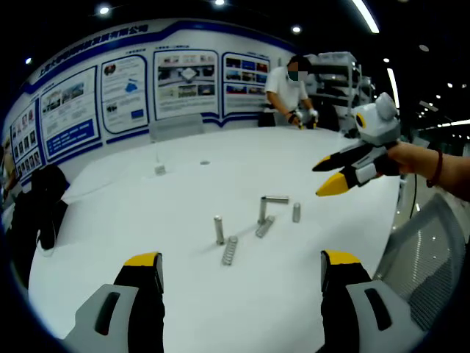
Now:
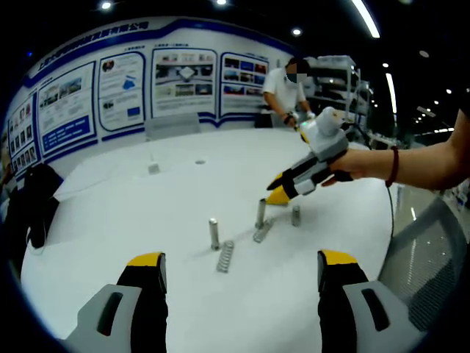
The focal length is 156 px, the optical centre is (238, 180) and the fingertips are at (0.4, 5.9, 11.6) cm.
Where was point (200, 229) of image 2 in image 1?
[204, 227]
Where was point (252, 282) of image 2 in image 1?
[254, 275]
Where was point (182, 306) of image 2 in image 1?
[186, 300]
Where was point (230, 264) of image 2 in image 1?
[234, 258]
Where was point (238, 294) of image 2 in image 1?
[241, 287]
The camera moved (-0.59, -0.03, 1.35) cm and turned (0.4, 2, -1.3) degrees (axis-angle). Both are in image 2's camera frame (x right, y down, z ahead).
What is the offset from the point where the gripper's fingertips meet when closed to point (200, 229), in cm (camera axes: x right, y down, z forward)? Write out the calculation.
Same point in image 1: (204, 227)
Lens distortion: small
Corrected for the turn = (204, 227) rotated by (-0.4, -2, 1.3) degrees = (197, 228)
Shift in x = 197 − 200 = -3 px, too small to triangulate
Depth ≈ 26.6 cm
Right of the camera ≈ -7.0 cm
Down from the camera ≈ 9.0 cm
Offset = (right, down, depth) − fingertips = (-7.0, 9.0, 26.6) − (0.4, 5.9, 11.6) = (-7.4, 3.1, 15.0) cm
Between the fingers? no
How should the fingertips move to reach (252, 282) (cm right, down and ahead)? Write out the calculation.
Same point in image 1: (254, 275)
Lens distortion: too large to triangulate
Depth ≈ 17.7 cm
Right of the camera ≈ 1.8 cm
Down from the camera ≈ 13.8 cm
Offset = (right, down, depth) − fingertips = (1.8, 13.8, 17.7) − (0.4, 5.9, 11.6) = (1.4, 7.9, 6.1) cm
Between the fingers? no
